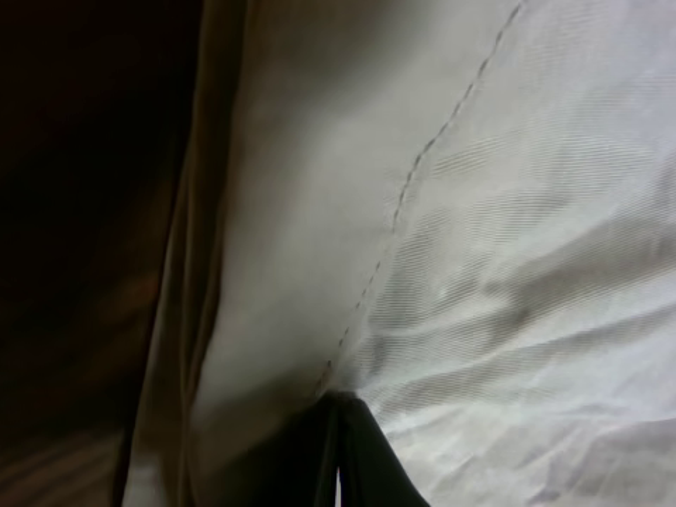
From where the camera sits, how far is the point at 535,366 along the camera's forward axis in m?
0.113

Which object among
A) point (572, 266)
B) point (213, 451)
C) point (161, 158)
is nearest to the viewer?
point (161, 158)

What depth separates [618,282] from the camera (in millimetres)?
114

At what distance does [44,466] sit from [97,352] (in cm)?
2.5

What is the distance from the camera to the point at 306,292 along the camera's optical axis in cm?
8.1

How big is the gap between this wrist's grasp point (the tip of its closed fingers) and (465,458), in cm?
4.4

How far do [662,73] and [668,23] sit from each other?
0.41 inches

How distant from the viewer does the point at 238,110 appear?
0.063 meters

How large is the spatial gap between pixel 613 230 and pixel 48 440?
0.407ft

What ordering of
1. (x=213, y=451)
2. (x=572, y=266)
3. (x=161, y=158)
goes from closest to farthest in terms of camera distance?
(x=161, y=158), (x=213, y=451), (x=572, y=266)

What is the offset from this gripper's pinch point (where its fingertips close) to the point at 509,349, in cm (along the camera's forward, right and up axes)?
(1.3, 4.1, 1.1)

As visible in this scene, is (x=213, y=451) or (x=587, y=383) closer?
(x=213, y=451)

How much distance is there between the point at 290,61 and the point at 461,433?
9.4 centimetres

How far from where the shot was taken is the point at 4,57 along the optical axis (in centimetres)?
4.7

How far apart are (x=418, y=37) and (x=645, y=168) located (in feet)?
0.234

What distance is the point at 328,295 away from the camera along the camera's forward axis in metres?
0.084

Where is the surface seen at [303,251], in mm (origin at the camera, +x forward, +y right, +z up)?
(77, -6, 0)

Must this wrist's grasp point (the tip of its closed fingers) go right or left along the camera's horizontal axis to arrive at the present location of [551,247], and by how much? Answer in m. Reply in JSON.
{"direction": "right", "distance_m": 0.049}

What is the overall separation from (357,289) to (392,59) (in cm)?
4.0

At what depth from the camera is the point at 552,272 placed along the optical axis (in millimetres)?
106

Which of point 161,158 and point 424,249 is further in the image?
point 424,249

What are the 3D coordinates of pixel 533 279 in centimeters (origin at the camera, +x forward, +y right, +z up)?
(10.4, 4.5, -0.6)

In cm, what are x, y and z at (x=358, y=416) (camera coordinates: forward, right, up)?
(8.1, 0.4, -2.9)

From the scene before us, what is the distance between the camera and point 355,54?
6.6 centimetres

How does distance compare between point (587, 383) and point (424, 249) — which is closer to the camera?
point (424, 249)

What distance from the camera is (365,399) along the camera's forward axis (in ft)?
0.318

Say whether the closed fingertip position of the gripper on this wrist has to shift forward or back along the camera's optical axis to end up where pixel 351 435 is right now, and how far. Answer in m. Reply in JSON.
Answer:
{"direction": "back", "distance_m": 0.021}
